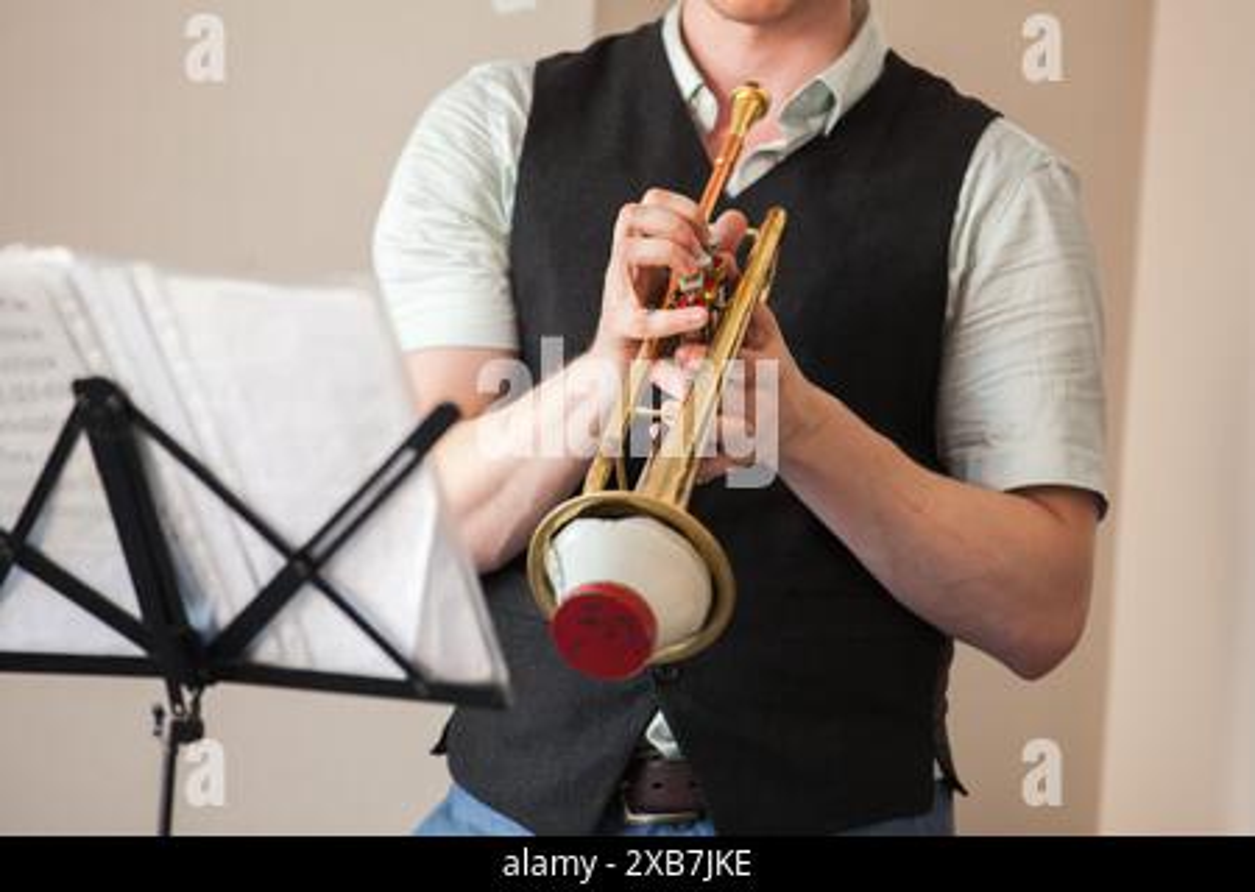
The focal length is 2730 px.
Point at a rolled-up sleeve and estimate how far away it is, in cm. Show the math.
Location: (1022, 327)
Edges: (1013, 126), (1027, 486)
Size in the image = √((1027 − 1013)² + (486 − 126)²) = 360 px
Physical size ≈ 25.5 cm
Depth = focal length × physical size / size in the image = 2730 × 25.5 / 360 = 193.4 cm
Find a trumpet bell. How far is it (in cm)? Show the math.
Location: (628, 583)
Edges: (528, 556), (732, 614)
Size in the image = √((732 − 528)² + (614 − 556)²) = 212 px
Physical size ≈ 11.9 cm
Depth = focal length × physical size / size in the image = 2730 × 11.9 / 212 = 153.2 cm
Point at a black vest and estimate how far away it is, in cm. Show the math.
Location: (804, 595)
Edges: (659, 32), (726, 829)
Size in the image = √((726 − 659)² + (829 − 32)²) = 800 px
Physical size ≈ 56.3 cm
Depth = focal length × physical size / size in the image = 2730 × 56.3 / 800 = 192.1 cm
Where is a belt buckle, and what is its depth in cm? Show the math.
Location: (656, 818)
Edges: (623, 815), (701, 818)
Size in the image = √((701 − 623)² + (818 − 815)²) = 78 px
Physical size ≈ 5.3 cm
Depth = focal length × physical size / size in the image = 2730 × 5.3 / 78 = 185.5 cm
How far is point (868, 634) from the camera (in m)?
1.907
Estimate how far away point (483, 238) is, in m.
1.956
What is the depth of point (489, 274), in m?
1.943
